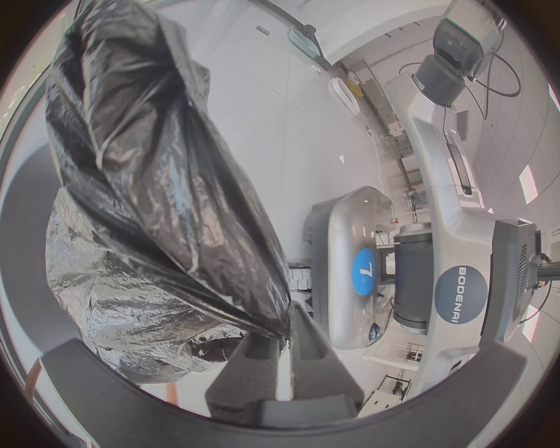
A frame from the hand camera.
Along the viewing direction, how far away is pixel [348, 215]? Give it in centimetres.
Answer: roughly 32.8 centimetres
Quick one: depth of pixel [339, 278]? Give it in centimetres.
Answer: roughly 27.5 centimetres
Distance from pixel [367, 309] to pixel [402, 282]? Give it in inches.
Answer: roughly 3.9 inches
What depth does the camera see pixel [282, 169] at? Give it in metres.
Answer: roughly 0.522 metres
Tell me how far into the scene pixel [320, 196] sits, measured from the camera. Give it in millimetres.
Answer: roughly 636 millimetres
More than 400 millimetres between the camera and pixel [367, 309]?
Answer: no
